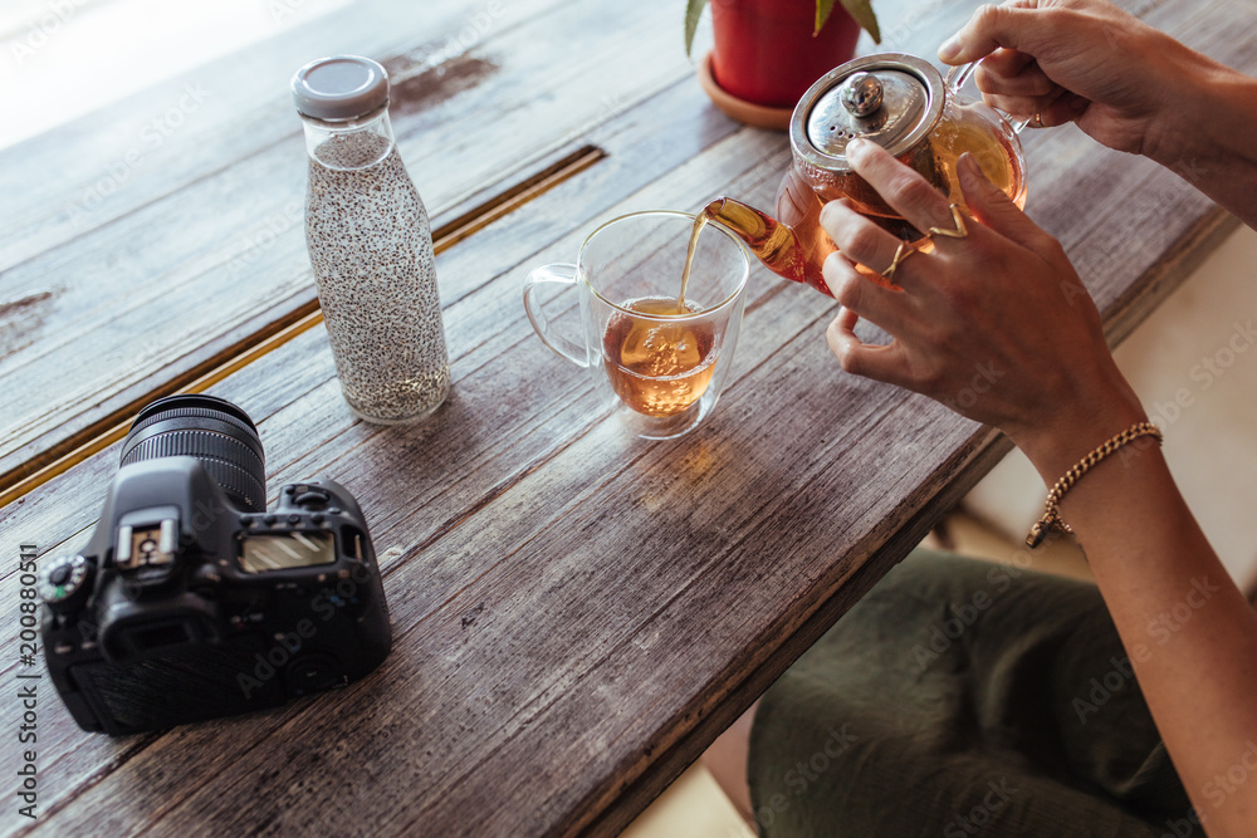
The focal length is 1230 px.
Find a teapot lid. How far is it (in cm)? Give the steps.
Position in the image: (866, 108)
Endpoints: (790, 141), (942, 78)
Span in pixels = √((942 − 790)² + (141 − 78)²) = 165 px
Physical span ≈ 7.5 cm
Depth = focal length × physical span ÷ span in pixels = 1230 × 7.5 ÷ 165 = 55.9 cm
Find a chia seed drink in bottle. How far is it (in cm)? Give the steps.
Position in the image: (368, 246)
Endpoints: (333, 58), (404, 420)
Span in pixels = √((404 − 333)² + (420 − 58)²) = 369 px
Physical span ≈ 17.3 cm
Depth = focal length × physical span ÷ span in pixels = 1230 × 17.3 ÷ 369 = 57.7 cm
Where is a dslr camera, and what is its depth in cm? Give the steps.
Position in the image: (210, 582)
Endpoints: (44, 652), (361, 514)
Span in pixels = √((361 − 44)² + (652 − 514)²) = 346 px
Physical span ≈ 14.0 cm
Depth = focal length × physical span ÷ span in pixels = 1230 × 14.0 ÷ 346 = 49.8 cm
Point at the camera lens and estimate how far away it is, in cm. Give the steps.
Position in the image: (204, 444)
Endpoints: (140, 412), (265, 474)
Span in pixels = √((265 − 140)² + (474 − 412)²) = 140 px
Physical span ≈ 6.3 cm
Depth = focal length × physical span ÷ span in pixels = 1230 × 6.3 ÷ 140 = 55.4 cm
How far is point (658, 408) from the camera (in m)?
0.639
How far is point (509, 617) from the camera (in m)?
0.568
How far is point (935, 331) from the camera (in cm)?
53.8
